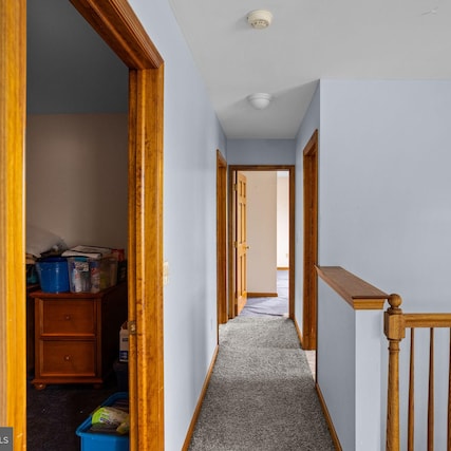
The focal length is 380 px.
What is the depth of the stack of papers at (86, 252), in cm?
299.4
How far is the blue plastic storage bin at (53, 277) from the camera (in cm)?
285.5
